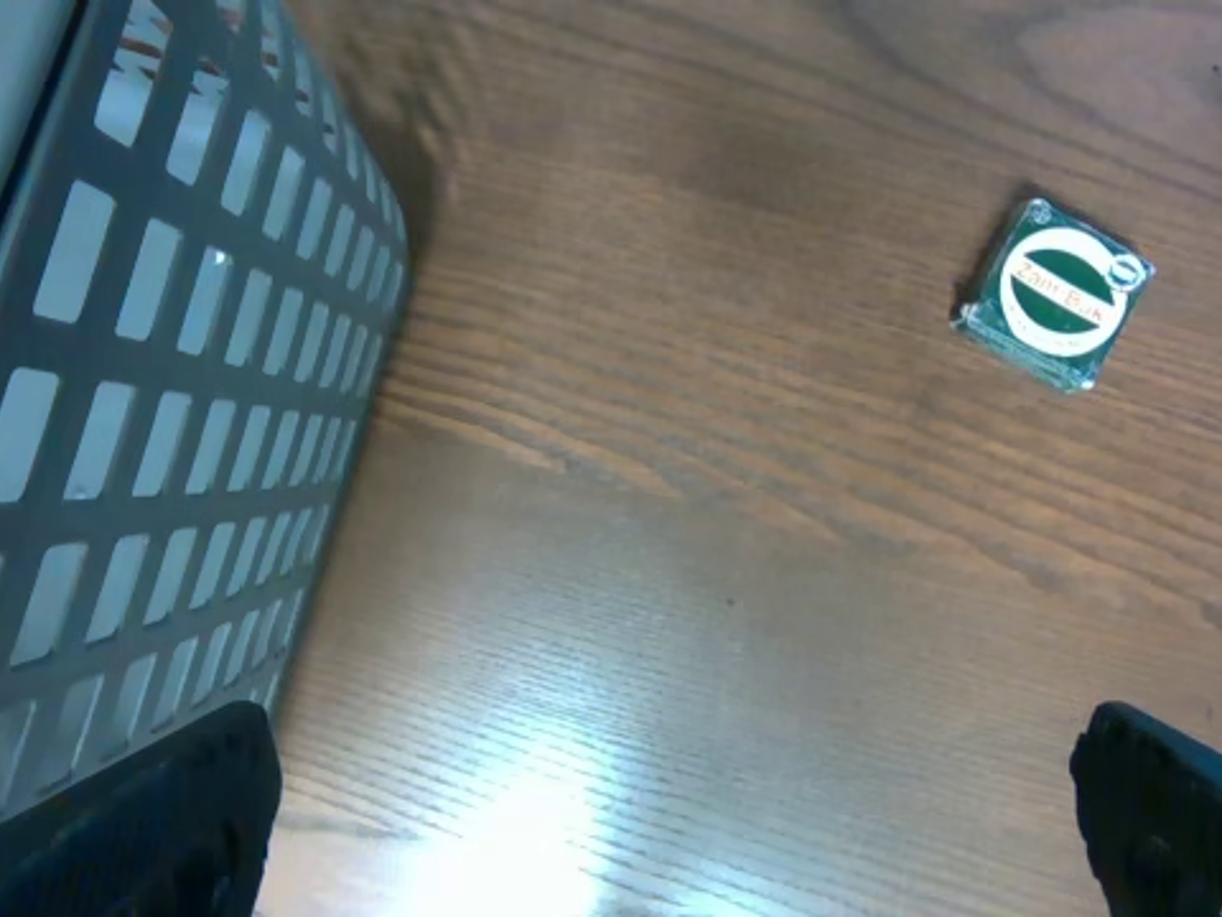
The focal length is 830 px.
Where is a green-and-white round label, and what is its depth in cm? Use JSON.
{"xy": [1065, 278], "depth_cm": 35.8}
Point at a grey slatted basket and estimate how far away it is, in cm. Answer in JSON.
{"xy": [138, 365], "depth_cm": 18.6}
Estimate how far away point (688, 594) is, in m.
0.38
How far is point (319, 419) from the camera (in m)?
0.31
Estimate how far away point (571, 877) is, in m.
0.38
